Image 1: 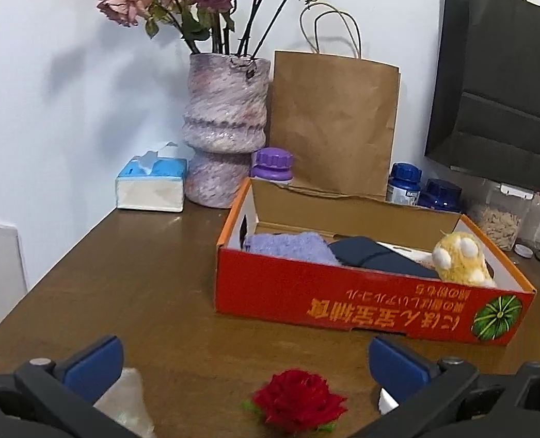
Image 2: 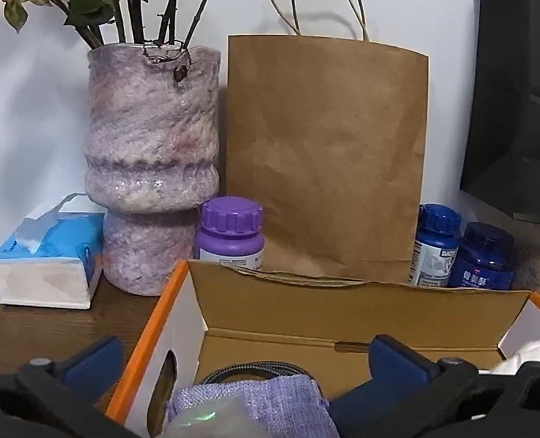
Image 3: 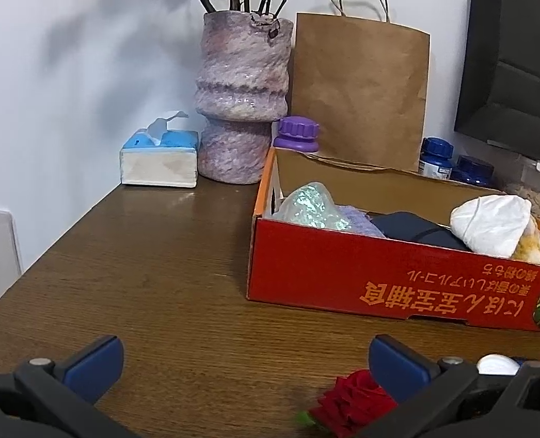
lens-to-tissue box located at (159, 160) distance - 19.0 inches
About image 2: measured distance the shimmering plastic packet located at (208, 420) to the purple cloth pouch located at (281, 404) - 2.8 inches
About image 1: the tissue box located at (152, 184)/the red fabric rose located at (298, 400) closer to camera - The red fabric rose
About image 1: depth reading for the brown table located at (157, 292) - 14.7 inches
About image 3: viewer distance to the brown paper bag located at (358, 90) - 20.4 inches
